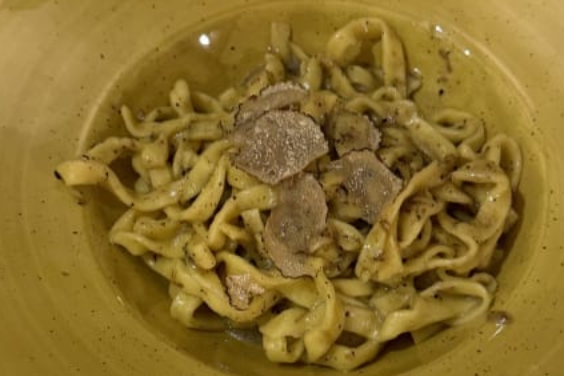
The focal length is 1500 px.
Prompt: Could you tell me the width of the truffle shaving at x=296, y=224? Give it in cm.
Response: Around 2.0cm, I'd say.

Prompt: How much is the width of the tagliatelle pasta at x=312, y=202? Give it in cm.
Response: Just about 16.7cm.

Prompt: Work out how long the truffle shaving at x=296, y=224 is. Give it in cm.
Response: 3.7cm, roughly.

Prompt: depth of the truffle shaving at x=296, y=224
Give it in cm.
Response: 53.6cm.

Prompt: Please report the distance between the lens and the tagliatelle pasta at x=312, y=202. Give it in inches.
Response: 21.2in from the camera.

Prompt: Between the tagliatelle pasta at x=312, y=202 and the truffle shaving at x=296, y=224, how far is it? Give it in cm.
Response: It comes to 1.1cm.

